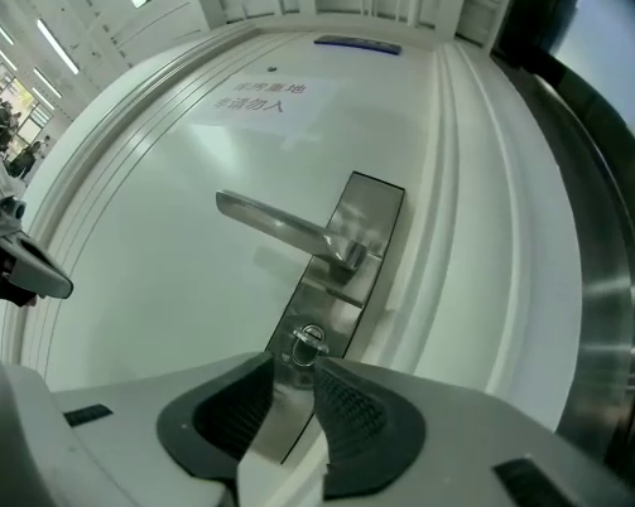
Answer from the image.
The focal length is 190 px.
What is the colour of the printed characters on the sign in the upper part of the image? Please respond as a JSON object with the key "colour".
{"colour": "red"}
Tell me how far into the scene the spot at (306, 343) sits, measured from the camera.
16.1 centimeters.
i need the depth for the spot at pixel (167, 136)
30.1 centimeters.
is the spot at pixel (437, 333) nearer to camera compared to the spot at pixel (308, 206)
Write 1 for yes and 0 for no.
1
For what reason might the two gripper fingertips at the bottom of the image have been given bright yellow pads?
The pads are black, not yellow.
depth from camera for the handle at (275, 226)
13.8 centimeters.
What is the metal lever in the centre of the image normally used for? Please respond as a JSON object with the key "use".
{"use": "opening a door"}
